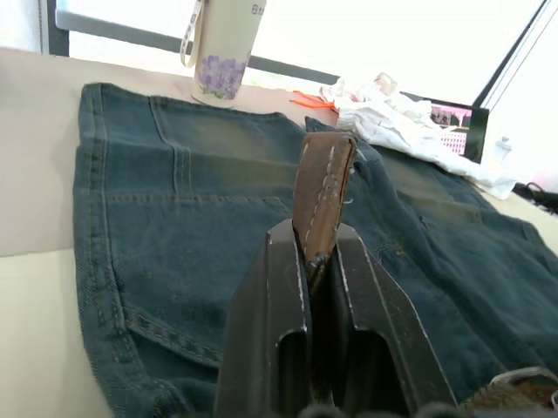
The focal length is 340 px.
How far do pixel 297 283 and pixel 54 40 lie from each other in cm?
72.5

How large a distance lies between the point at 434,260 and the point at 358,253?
0.785ft

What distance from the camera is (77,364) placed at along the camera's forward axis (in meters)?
0.145

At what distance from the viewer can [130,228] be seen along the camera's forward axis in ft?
0.715

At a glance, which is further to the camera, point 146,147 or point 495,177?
point 495,177

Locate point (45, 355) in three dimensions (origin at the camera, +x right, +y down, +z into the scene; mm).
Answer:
(-99, 63, 144)

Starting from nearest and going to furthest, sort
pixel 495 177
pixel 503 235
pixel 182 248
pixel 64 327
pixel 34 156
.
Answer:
pixel 64 327, pixel 182 248, pixel 34 156, pixel 503 235, pixel 495 177

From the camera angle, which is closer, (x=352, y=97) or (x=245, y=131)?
(x=245, y=131)

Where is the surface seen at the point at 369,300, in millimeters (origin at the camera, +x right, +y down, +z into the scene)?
(16, 17, 63)

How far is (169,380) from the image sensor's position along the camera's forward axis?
14.7 cm

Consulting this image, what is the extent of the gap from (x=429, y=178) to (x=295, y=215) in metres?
0.456

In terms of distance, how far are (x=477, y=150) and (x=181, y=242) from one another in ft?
3.501

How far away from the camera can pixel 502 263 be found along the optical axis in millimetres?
334

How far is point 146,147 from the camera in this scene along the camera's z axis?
0.961 feet

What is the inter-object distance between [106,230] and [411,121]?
54.3cm

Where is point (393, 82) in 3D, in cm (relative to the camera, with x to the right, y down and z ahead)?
(21.3, -23.5, 63.7)

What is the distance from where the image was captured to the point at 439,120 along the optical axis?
97.4 centimetres

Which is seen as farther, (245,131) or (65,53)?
(65,53)

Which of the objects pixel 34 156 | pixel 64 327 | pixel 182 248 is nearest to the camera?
pixel 64 327

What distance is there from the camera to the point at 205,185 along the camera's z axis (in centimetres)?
28.2

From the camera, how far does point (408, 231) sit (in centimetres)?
31.1

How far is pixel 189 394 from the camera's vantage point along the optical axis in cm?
14.3

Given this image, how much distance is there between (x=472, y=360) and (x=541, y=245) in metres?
0.280
